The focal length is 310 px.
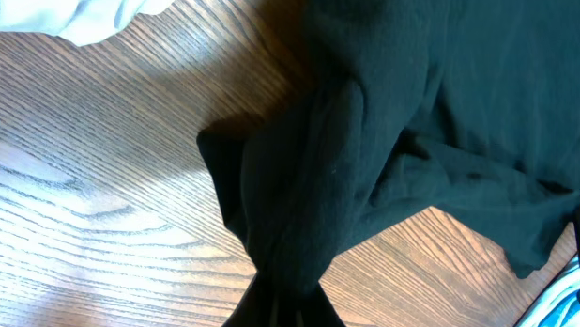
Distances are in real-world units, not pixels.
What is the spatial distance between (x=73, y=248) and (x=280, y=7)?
224mm

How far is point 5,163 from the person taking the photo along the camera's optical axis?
18.1cm

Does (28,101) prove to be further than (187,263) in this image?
No

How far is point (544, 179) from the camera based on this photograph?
368 mm

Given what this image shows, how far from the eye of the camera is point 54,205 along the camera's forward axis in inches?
7.85

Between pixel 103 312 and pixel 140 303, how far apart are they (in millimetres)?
27

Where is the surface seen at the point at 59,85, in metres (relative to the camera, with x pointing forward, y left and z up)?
(0.179, 0.138, 0.047)

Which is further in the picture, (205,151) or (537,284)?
(537,284)

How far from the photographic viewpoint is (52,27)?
0.129 m

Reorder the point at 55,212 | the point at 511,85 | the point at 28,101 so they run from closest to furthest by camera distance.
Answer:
the point at 28,101 < the point at 55,212 < the point at 511,85

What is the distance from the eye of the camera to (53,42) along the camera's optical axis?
0.171 metres

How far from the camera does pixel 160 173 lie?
218 millimetres

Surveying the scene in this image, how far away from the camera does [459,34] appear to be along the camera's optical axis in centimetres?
23.3

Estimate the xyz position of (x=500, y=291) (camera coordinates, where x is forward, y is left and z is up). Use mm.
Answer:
(465, -323, -196)

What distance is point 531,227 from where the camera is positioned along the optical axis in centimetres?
40.2

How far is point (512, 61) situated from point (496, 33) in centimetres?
3.6

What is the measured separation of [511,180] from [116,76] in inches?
15.77
